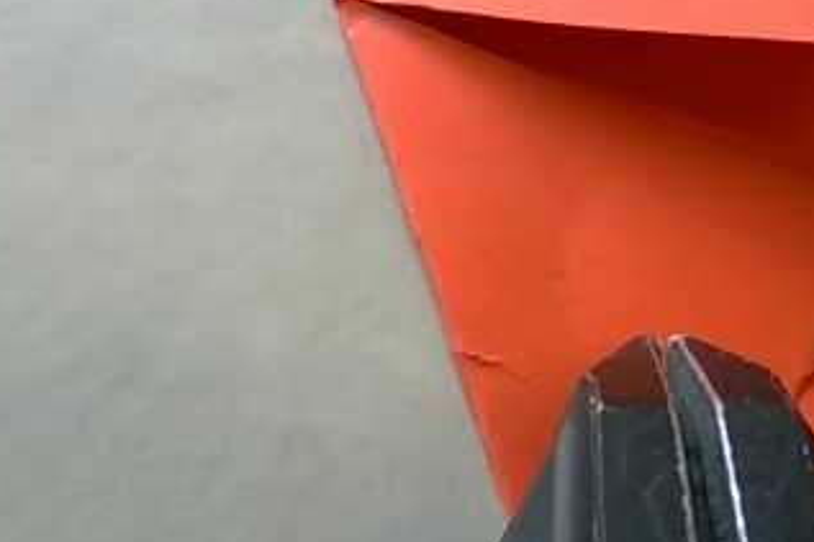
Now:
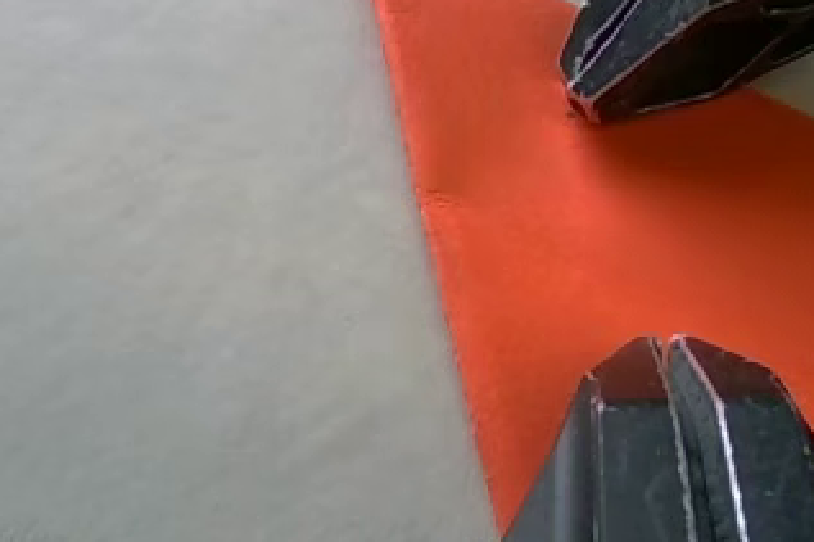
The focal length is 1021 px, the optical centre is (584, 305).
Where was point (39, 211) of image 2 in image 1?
[31, 386]
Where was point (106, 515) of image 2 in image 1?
out of view
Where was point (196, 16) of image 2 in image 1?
[189, 150]
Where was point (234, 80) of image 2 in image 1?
[232, 219]
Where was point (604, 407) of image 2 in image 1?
on the gripper
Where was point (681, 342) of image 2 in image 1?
on the gripper
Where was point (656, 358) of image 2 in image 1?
on the gripper
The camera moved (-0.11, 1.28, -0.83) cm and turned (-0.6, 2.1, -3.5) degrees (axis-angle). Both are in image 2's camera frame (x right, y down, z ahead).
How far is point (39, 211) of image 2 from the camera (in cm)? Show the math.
Match in image 1: (31, 386)
Lens distortion: small
With the camera's turn undone = (31, 386) rotated by (0.6, -2.1, 3.5) degrees = (-22, 341)
Parallax in y = 341 - 211 = 130 px
Pixels from centre = 341 - 305 = 36 px
Depth = (focal length · move down - pixels from centre · move ahead) / parallax = (1021 · 1.28 - 36 · (-0.83)) / 130 = (1306.88 - (-29.88)) / 130 = 1336.76 / 130 = 10.3 cm
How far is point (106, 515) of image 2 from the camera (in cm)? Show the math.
Match in image 1: out of view, so can't triangulate
Depth by eye ≈ 8.8 cm
